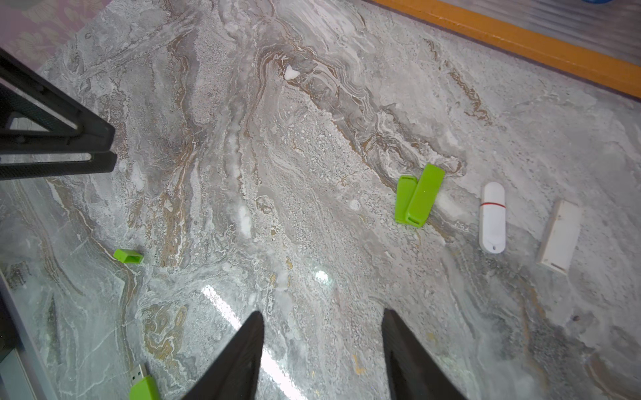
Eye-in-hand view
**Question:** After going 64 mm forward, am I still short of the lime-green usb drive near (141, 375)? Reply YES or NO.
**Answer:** NO

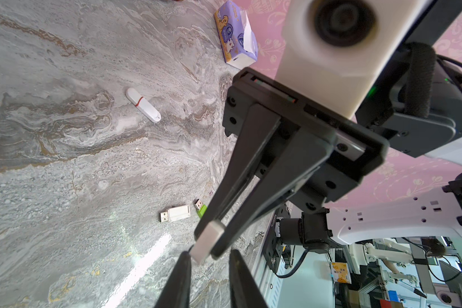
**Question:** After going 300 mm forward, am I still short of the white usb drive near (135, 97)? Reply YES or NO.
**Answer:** NO

